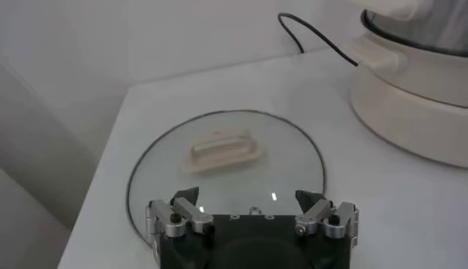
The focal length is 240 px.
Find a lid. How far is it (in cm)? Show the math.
Position in the image: (239, 153)
Edge pixels: (128, 182), (319, 153)
Size in the image = √((319 - 128)² + (182 - 153)²) = 193 px
Actual size ≈ 28.1 cm
Distance = focal length · actual size / size in the image = 240 · 28.1 / 193 = 34.9 cm
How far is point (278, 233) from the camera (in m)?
0.147
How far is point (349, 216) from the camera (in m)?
0.157
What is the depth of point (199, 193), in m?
0.318
